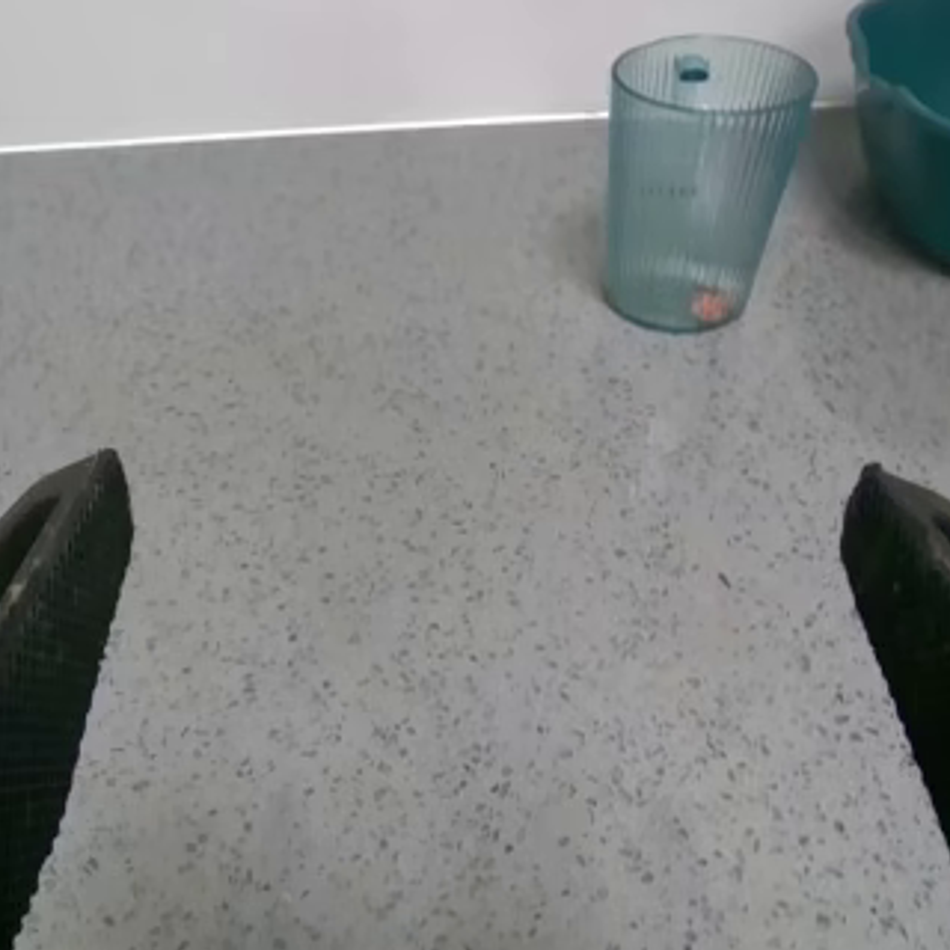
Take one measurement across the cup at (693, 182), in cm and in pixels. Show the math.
Physical size: about 7.5 cm
Edge pixels: (606, 180), (784, 186)
Size in the image = sqrt((784 - 606)^2 + (186 - 180)^2) = 178 px
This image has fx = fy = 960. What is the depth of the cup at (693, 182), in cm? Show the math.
Depth = focal length * physical size / size in the image = 960 * 7.5 / 178 = 40.4 cm
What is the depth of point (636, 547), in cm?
36.2
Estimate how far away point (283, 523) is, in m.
0.378
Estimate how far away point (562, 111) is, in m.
0.632
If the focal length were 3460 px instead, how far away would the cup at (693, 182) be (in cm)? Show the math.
Depth = focal length * physical size / size in the image = 3460 * 7.5 / 178 = 145.8 cm
